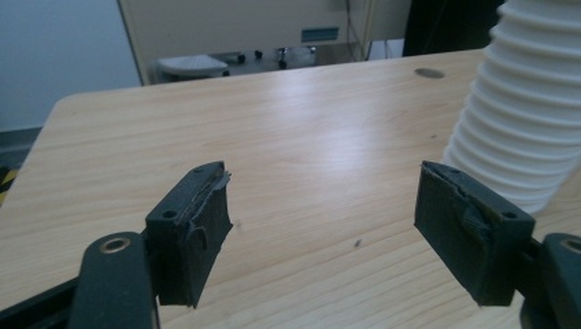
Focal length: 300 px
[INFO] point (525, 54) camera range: 18.5 cm.
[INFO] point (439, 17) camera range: 135.2 cm.
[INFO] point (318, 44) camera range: 157.7 cm.
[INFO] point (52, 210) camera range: 22.8 cm.
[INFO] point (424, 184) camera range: 9.3 cm.
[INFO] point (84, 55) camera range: 122.7 cm.
